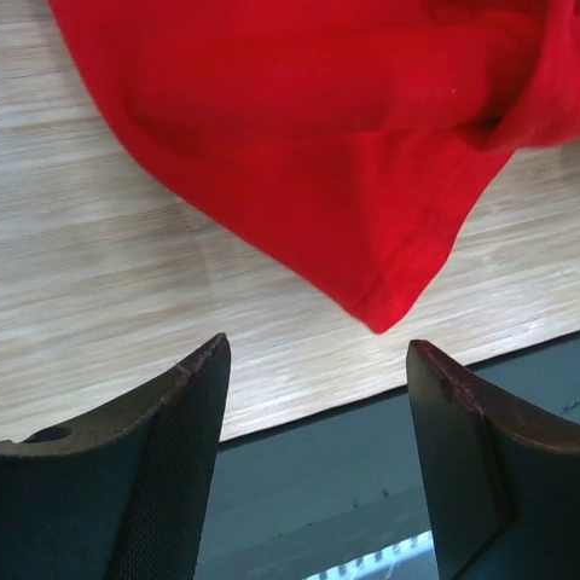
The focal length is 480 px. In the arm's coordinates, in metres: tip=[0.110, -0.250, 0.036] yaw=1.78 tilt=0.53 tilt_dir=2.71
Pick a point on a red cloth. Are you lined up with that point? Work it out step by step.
Red cloth: at (289, 163)
Going straight down, the gripper lands at: (296, 310)
Gap right in the picture ≈ -0.002 m
Gap up in the picture ≈ 0.054 m
Picture right, in the arm's axes = (cos(yaw), sin(yaw)) = (cos(1.78), sin(1.78)) = (-0.208, 0.978)
Picture up, in the arm's axes = (-sin(yaw), cos(yaw)) = (-0.978, -0.208)
Move = gap right × picture right + gap up × picture up = -0.002 × (-0.208, 0.978) + 0.054 × (-0.978, -0.208) = (-0.052, -0.013) m
Target = tip + move = (0.110, -0.250) + (-0.052, -0.013) = (0.058, -0.263) m
Distance to move = √((-0.052)² + (-0.013)²) = 0.054 m
Lined up (within 0.02 m)? 0.054 ≥ 0.02, so no
